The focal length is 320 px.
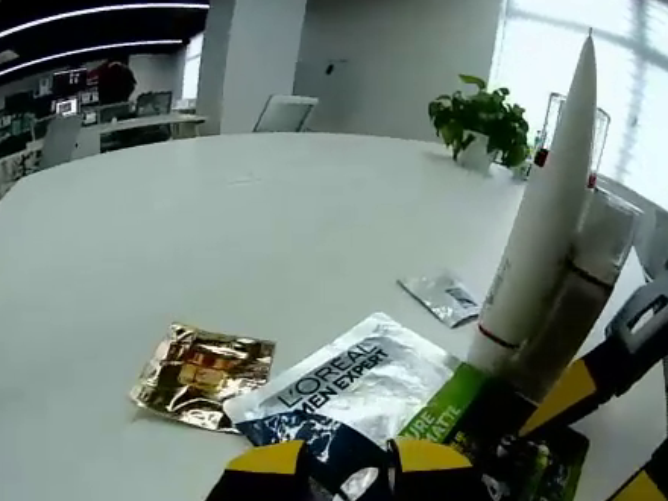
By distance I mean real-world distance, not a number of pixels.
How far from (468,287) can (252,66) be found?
9.389ft

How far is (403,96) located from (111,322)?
2.99 meters

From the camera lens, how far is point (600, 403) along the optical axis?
9.8cm

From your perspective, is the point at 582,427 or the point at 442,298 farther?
the point at 442,298

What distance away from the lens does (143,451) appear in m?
0.10

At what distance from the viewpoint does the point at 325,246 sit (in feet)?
0.96

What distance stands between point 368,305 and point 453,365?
0.237 ft

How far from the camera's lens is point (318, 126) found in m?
3.39

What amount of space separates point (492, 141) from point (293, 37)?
2498 millimetres

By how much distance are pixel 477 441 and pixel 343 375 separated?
0.07m

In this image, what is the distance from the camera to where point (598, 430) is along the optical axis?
0.12 m

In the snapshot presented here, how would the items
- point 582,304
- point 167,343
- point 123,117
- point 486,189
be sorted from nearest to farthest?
1. point 582,304
2. point 167,343
3. point 486,189
4. point 123,117

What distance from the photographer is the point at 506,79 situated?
2049 millimetres

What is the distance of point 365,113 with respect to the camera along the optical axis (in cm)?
297.0

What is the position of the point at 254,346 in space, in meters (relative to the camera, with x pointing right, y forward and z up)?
(-0.045, 0.168, -0.052)

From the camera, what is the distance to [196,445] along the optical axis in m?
0.11

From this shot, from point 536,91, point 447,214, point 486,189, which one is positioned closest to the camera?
point 447,214

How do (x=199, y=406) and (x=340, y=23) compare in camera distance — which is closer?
(x=199, y=406)

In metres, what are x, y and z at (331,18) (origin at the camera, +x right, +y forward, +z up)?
(-0.060, 2.911, 2.616)

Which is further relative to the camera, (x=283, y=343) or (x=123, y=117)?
(x=123, y=117)

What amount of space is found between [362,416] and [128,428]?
111 mm

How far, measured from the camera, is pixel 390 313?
0.694 feet

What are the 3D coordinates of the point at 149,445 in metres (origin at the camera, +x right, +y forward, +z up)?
(-0.082, 0.103, -0.080)
